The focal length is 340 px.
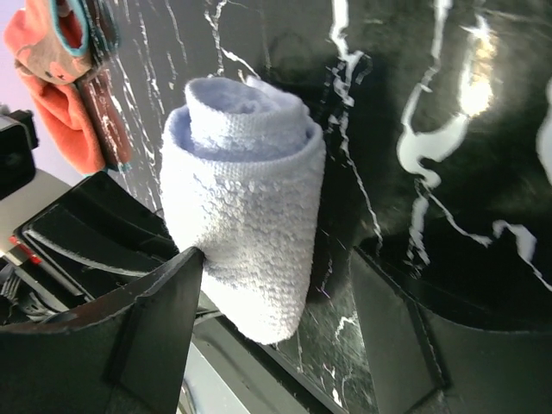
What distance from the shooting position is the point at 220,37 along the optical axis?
0.559 feet

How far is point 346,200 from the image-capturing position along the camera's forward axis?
0.471ft

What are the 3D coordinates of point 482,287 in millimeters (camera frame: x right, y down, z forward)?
(66, 25, 110)

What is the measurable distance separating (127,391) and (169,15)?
0.672 ft

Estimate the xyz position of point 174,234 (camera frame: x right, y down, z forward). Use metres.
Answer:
(-0.045, 0.010, 0.146)

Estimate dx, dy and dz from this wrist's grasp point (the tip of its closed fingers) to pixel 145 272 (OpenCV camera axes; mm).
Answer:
(-72, 15, 36)

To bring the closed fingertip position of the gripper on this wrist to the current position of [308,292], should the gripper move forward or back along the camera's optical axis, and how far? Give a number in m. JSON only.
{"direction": "forward", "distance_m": 0.047}

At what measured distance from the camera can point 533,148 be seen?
0.09 m

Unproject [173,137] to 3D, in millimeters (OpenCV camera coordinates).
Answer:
(-38, -27, 122)

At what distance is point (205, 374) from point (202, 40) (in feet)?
1.58

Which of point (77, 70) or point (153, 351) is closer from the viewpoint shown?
point (153, 351)

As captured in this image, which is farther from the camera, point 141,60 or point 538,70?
point 141,60

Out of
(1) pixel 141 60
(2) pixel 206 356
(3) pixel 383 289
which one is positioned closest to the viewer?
(3) pixel 383 289

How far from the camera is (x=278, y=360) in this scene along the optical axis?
0.28 metres

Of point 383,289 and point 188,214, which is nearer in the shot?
point 383,289

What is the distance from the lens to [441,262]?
4.66 inches

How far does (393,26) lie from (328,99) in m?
0.04

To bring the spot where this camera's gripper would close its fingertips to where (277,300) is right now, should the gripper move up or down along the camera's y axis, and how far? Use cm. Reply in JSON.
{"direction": "down", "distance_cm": 2.2}

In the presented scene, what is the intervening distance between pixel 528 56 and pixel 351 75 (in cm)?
5.3

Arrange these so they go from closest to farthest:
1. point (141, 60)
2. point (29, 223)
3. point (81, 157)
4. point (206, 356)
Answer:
point (29, 223) < point (141, 60) < point (206, 356) < point (81, 157)

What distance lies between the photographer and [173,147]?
0.12 meters

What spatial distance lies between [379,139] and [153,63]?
0.643ft

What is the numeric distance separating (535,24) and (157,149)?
0.29 metres

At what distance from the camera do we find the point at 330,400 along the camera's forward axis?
22.7 centimetres

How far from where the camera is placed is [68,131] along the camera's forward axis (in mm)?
512

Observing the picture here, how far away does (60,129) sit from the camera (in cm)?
50.9

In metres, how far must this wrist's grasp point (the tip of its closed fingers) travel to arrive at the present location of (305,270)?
0.02
